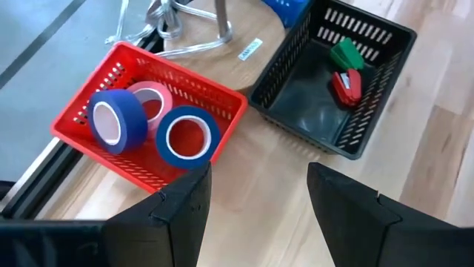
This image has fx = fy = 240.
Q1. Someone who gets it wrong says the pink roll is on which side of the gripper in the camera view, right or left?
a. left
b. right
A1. b

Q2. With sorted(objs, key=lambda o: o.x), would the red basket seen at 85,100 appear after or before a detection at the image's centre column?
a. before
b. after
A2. a

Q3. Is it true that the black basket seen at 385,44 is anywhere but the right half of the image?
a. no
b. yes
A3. a

